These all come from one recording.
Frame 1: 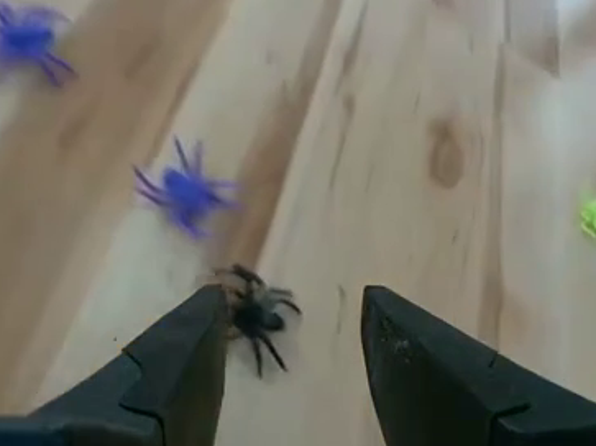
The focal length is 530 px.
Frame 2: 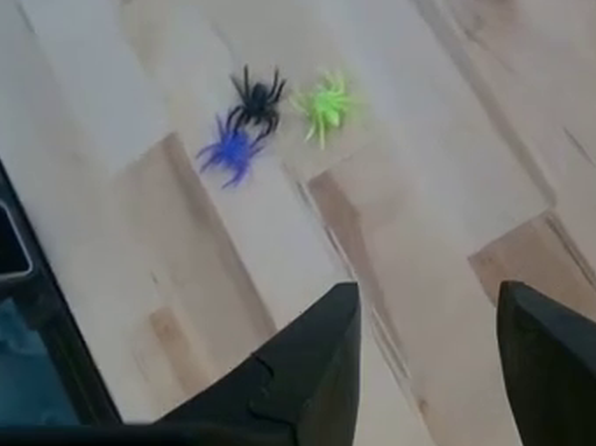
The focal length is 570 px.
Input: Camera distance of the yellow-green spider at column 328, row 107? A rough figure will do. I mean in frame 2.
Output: about 10 in
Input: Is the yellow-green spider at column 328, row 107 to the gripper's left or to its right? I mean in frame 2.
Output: left
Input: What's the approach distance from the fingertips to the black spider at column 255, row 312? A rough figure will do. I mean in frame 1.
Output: about 2 in
